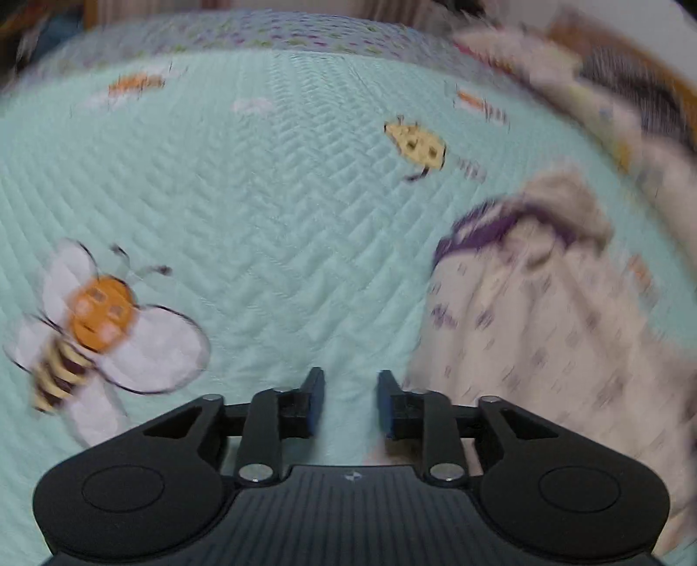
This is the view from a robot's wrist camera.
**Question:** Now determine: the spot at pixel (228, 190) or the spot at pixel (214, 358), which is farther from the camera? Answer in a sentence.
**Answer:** The more distant is the spot at pixel (228, 190).

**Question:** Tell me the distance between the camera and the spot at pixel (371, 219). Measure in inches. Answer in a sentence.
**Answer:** Its depth is about 9.1 inches.

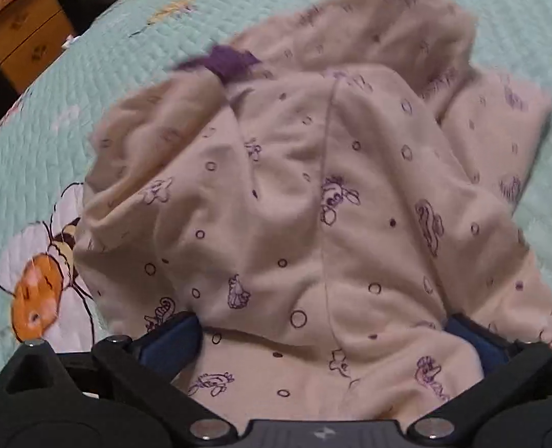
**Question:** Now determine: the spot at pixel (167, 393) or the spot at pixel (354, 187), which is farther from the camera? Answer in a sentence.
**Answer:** The more distant is the spot at pixel (354, 187).

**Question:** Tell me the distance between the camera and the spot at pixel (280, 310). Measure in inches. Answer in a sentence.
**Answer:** Its depth is about 5.4 inches.

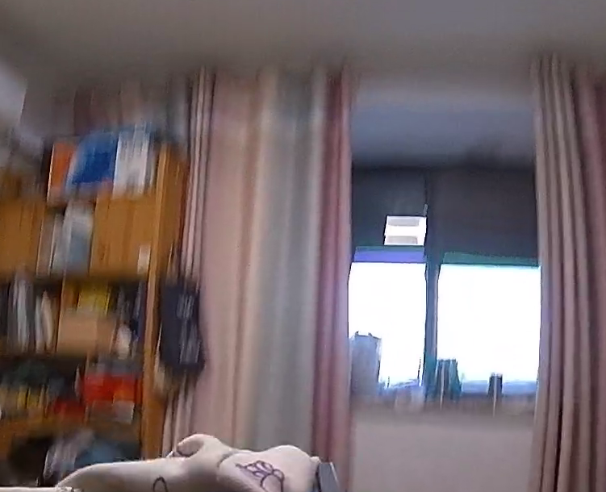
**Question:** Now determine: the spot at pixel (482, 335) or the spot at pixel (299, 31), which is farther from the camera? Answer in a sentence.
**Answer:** The more distant is the spot at pixel (482, 335).

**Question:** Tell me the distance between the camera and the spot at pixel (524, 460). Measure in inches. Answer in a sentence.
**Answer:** Its depth is about 97.7 inches.

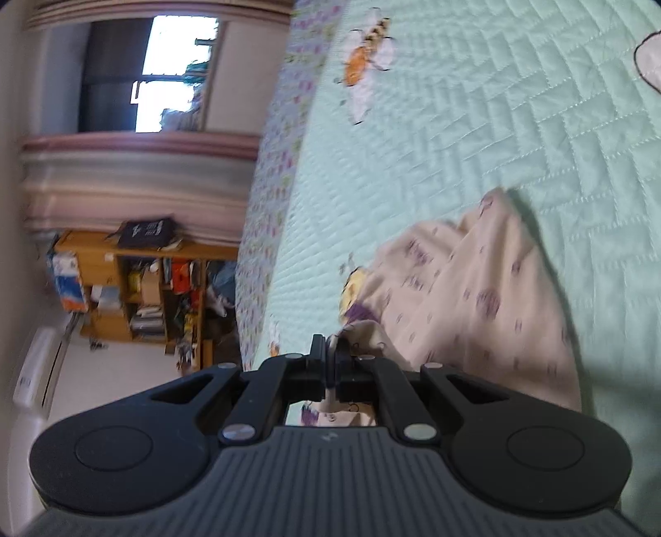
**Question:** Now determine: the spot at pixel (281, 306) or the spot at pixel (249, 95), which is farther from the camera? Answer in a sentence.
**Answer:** The more distant is the spot at pixel (249, 95).

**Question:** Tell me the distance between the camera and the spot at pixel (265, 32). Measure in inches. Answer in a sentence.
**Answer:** Its depth is about 63.9 inches.

